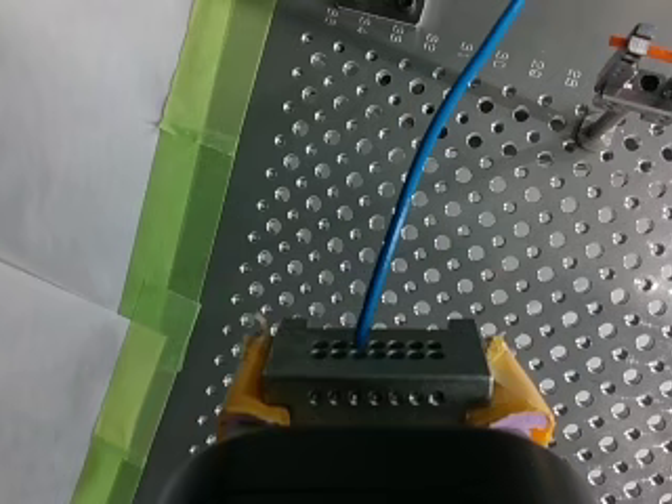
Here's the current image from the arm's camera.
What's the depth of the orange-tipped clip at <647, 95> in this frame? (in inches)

It's 8.7 in away.

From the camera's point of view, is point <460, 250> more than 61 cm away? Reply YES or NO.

NO.

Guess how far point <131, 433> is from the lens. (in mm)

Point <131, 433> sits about 411 mm away.

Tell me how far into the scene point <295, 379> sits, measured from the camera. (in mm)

Maybe 118 mm.

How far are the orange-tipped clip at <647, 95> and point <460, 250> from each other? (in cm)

Looks like 15.2 cm.

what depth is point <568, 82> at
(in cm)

I'd say 34.0 cm.

